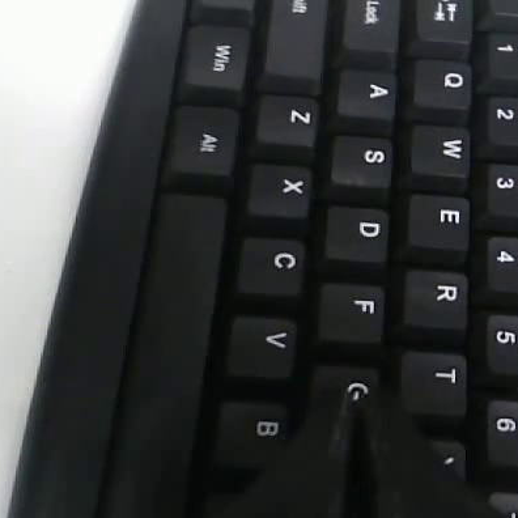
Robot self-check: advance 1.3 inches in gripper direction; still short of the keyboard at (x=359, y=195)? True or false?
true
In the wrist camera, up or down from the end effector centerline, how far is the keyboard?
up: 1.6 inches
